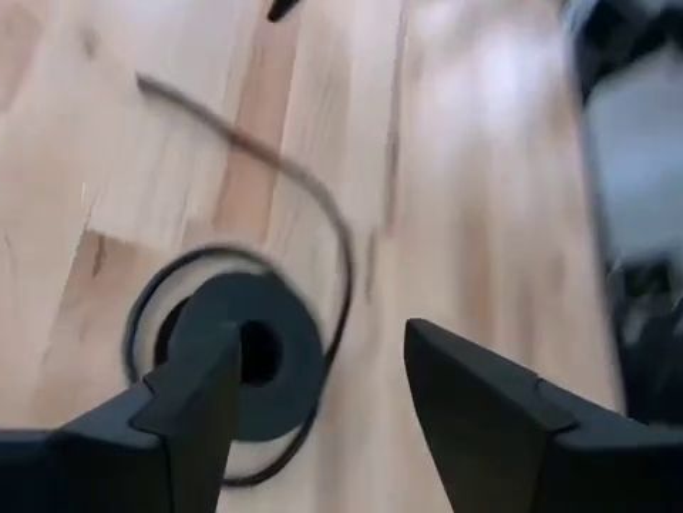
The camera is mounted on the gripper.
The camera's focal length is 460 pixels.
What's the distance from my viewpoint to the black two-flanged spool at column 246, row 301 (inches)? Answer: 7.5 inches
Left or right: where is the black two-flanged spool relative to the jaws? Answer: Left
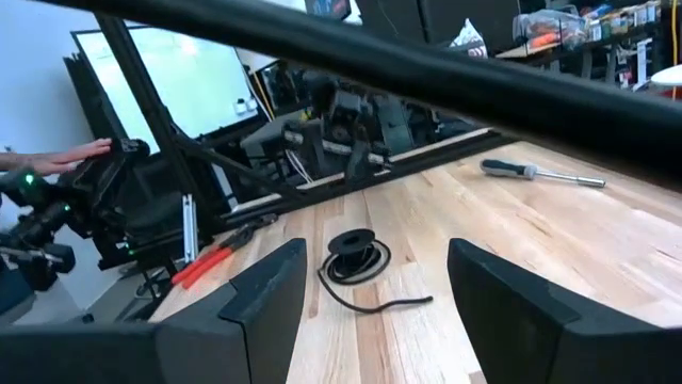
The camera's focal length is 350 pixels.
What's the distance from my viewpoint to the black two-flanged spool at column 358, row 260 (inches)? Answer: 17.9 inches
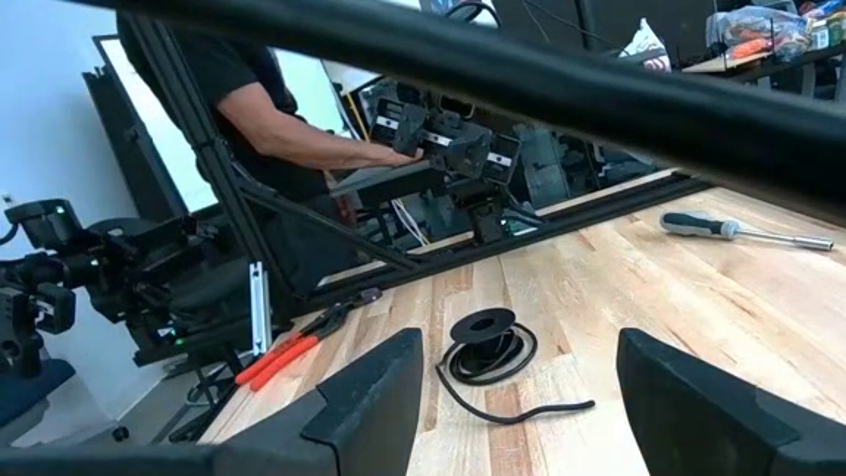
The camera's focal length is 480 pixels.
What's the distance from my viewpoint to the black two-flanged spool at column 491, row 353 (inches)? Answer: 17.9 inches
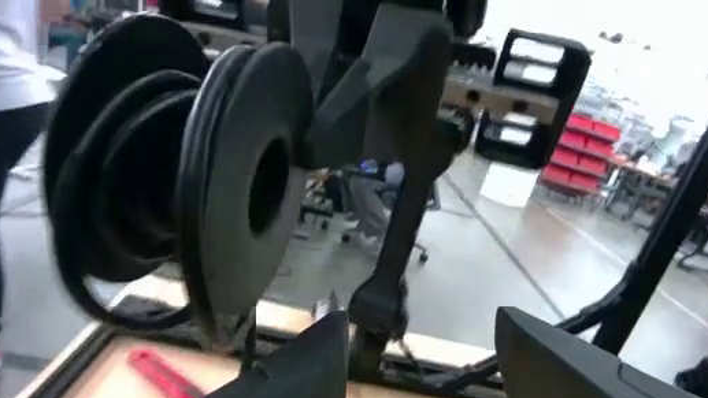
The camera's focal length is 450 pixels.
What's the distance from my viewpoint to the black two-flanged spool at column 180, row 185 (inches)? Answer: 3.3 inches
